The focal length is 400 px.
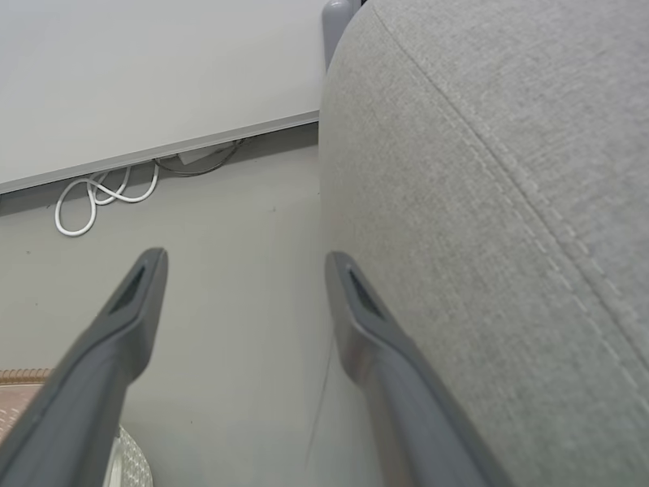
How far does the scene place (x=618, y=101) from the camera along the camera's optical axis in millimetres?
141

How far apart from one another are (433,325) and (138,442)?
0.387 meters

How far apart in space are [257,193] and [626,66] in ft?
1.810

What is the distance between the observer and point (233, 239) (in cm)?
59.1

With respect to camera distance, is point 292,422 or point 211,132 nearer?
point 292,422

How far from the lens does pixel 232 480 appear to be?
37.6 cm

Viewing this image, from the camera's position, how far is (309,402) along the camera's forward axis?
1.404 ft

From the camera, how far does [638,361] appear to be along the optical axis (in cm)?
10.2

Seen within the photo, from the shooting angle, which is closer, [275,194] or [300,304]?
[300,304]

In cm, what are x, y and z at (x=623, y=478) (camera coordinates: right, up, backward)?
(6.6, -5.2, -9.6)

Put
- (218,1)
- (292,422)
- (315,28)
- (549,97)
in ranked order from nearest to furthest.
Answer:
(549,97)
(292,422)
(218,1)
(315,28)

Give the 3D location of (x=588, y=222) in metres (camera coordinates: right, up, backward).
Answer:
(0.073, 0.006, -0.123)

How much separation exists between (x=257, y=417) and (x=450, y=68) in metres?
0.372

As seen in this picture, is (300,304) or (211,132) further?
(211,132)

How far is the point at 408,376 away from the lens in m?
0.072

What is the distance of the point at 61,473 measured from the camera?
5.0 centimetres

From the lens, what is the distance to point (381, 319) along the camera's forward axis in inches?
3.38

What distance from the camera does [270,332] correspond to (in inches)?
19.09

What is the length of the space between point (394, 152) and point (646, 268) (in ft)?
0.369

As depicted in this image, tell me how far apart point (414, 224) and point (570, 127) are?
2.45 inches

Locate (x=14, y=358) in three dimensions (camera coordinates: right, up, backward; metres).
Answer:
(-0.417, -0.157, -0.464)

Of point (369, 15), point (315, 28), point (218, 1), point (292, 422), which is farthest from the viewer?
point (315, 28)

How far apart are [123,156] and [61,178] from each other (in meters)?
0.122
